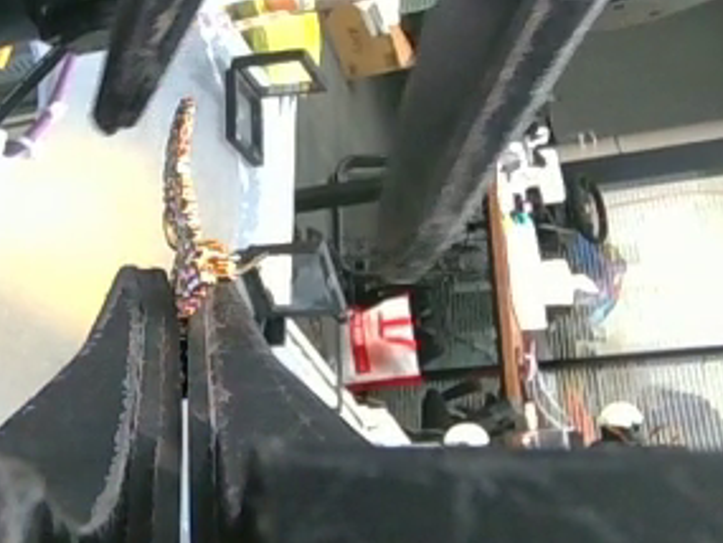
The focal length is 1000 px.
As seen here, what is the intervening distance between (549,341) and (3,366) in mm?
3974

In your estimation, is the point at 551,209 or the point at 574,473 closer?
the point at 574,473

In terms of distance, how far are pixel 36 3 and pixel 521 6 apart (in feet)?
1.14

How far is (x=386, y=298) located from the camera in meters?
3.76

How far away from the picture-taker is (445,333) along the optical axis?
12.471ft

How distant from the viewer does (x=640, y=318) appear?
431.3cm

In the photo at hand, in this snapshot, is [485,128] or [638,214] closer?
[485,128]

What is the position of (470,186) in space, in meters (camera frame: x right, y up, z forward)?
(0.014, 0.012, 0.137)

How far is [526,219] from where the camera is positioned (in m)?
2.89

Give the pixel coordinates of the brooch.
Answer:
(186, 209)

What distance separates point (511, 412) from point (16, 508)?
254.2 centimetres

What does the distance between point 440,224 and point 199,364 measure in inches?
1.89

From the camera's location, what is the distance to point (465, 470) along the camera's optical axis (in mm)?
36

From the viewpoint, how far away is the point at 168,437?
0.08m

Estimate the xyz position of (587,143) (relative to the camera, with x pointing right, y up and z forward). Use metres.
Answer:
(0.934, 0.549, 4.350)

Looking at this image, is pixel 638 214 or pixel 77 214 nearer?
pixel 77 214

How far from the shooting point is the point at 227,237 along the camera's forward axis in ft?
2.66

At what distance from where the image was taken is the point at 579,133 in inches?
171.78
